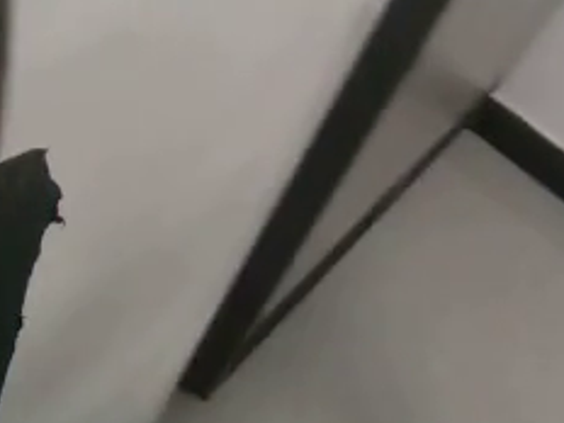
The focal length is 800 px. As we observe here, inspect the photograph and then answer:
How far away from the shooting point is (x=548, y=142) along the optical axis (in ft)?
3.51

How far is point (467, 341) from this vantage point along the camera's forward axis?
0.95 metres

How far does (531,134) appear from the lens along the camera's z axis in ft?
3.54

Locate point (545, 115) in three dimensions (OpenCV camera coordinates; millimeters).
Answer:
(357, -130, 1058)

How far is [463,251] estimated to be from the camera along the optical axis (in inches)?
40.42

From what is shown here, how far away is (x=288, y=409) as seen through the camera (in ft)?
2.66

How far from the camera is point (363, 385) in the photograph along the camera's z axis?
0.86 meters

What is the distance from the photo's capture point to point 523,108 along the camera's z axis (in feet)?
3.50

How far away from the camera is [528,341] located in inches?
38.94

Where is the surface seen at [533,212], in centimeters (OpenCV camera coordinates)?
(36.3, 0.1, 113.0)

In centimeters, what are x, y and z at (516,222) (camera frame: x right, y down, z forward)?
(33.0, 1.5, 110.2)

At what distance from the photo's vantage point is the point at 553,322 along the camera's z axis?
1027 mm
